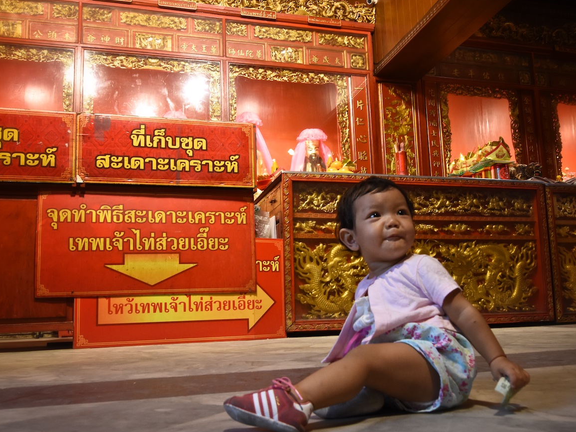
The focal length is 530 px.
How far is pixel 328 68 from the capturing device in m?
6.06

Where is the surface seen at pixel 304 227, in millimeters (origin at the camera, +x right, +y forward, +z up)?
(113, 3500, -77)

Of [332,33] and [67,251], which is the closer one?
[67,251]

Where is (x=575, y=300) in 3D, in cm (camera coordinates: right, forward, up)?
(213, 387, -62)

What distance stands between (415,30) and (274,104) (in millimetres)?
2139

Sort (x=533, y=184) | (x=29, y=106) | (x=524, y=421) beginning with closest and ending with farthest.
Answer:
(x=524, y=421) < (x=533, y=184) < (x=29, y=106)

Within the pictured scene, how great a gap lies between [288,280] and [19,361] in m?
1.56

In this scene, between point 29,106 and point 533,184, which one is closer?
point 533,184

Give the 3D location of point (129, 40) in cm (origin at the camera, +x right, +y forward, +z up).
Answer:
(-165, 564, 183)

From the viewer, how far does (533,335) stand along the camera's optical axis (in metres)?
2.86

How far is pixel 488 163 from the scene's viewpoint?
4333 mm

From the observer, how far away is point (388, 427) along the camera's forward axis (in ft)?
3.04

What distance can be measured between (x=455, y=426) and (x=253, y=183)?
2575 mm

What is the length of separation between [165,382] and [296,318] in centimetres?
184

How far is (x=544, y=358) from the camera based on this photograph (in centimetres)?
183

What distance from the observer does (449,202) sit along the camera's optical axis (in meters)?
3.79

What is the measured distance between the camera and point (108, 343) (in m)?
3.03

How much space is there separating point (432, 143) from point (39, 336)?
178 inches

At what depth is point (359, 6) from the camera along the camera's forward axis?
6115 mm

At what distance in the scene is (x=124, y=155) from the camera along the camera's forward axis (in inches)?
126

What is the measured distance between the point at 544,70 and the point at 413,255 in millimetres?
6585

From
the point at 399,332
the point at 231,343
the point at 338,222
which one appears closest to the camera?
the point at 399,332

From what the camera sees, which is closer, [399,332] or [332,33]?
[399,332]
